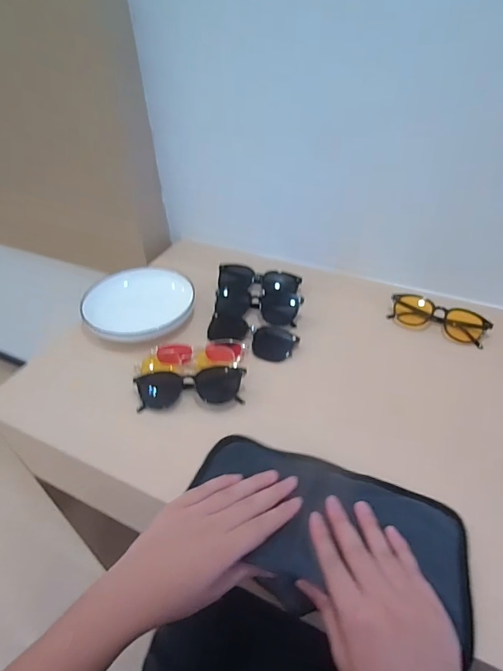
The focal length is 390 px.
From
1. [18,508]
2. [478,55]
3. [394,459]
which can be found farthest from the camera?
[18,508]

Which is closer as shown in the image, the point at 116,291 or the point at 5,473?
the point at 116,291

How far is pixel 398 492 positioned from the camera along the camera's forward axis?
406mm

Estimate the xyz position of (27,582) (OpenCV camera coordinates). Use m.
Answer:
(-0.677, 0.744, 1.186)

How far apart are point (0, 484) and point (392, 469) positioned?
1369 millimetres

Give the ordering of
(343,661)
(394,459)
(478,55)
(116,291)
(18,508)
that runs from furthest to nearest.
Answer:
1. (18,508)
2. (478,55)
3. (116,291)
4. (394,459)
5. (343,661)

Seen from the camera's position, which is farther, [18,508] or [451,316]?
[18,508]

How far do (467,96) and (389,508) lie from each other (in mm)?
811

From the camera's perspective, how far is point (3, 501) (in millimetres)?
1299

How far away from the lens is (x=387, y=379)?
1.783ft

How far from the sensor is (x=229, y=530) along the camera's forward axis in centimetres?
37.3

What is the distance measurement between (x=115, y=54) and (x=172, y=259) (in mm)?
791

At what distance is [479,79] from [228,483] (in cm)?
88.1

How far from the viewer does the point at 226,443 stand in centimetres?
45.8

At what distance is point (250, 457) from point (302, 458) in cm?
5.8

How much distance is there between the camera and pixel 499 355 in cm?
55.9

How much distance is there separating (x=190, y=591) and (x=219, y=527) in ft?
0.183

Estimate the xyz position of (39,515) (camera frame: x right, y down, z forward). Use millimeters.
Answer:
(-685, 582, 1270)

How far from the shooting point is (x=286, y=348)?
56.5 centimetres

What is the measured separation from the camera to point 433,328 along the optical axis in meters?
0.591

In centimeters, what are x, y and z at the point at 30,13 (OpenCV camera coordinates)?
(-51.4, -74.9, 91.4)

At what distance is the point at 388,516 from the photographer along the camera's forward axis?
0.388 metres

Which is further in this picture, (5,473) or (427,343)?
(5,473)
